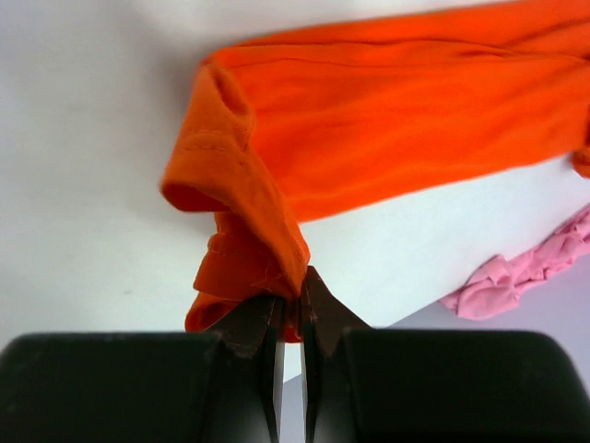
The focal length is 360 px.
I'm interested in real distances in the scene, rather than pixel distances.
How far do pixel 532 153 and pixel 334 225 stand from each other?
8.04 inches

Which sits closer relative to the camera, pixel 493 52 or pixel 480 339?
pixel 480 339

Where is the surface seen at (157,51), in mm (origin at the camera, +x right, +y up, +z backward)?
(-56, 70, -149)

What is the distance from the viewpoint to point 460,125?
0.264 m

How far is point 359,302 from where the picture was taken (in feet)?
1.466

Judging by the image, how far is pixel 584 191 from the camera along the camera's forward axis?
514 mm

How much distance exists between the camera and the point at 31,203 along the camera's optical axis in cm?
17.4

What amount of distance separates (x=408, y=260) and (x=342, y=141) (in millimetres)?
242

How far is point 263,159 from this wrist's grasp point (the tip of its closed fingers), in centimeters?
8.0

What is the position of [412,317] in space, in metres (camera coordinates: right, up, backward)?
(0.212, -0.170, -0.637)

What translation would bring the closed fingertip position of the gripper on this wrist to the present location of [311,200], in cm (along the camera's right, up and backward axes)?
(1.3, 3.4, -9.5)

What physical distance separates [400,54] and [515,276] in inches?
21.61

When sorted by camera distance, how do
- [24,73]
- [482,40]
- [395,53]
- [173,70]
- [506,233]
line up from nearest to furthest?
[24,73]
[173,70]
[395,53]
[482,40]
[506,233]

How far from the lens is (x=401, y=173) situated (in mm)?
271

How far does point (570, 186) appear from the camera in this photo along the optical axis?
18.64 inches

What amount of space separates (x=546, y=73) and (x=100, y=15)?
29.2 centimetres

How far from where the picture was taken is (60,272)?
212 mm

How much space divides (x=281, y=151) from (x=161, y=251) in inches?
4.03

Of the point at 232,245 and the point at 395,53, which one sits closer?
the point at 232,245

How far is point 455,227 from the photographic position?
0.409 m

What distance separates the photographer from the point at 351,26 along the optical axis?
177mm

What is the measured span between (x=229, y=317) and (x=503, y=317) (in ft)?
2.195

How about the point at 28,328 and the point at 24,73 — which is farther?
the point at 28,328

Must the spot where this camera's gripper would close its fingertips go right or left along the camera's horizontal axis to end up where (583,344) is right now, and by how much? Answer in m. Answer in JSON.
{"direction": "right", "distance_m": 0.026}

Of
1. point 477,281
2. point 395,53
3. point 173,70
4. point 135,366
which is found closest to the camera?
point 135,366

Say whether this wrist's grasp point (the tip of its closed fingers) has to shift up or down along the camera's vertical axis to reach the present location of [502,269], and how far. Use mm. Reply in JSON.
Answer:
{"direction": "down", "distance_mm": 53}

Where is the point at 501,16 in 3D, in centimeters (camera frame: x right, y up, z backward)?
(12.5, 12.1, -21.4)
